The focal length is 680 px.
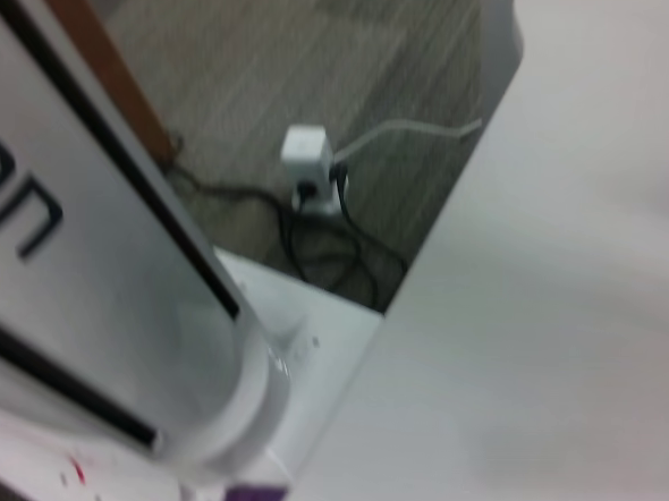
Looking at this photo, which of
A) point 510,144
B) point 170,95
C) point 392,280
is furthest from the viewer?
point 170,95

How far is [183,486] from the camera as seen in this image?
802mm

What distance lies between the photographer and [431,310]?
0.32 metres

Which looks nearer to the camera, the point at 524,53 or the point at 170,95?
the point at 524,53

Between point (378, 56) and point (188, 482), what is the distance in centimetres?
105.7

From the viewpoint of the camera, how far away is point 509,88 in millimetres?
380

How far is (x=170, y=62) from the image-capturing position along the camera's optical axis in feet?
5.48

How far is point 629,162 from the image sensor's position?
1.119 ft

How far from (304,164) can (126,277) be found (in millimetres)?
690

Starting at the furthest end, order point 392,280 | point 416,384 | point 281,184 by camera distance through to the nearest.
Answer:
point 281,184
point 392,280
point 416,384

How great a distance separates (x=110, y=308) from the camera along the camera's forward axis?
0.54 metres

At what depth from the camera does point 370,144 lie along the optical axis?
1.37m

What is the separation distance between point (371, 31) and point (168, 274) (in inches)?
45.18

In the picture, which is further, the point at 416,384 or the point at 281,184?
the point at 281,184

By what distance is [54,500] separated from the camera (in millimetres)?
837

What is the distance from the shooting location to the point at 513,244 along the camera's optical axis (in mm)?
329

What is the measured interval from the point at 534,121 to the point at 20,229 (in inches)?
12.67

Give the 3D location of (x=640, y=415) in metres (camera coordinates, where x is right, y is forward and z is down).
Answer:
(0.124, 0.278, 0.067)

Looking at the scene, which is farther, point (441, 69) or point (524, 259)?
point (441, 69)

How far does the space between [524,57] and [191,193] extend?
1113 millimetres

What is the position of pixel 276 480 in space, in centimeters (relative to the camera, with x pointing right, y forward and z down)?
(-6.9, 81.0, 27.1)

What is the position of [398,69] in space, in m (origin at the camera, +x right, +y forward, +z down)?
(0.140, 1.505, -0.395)

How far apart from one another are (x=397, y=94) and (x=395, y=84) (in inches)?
1.24
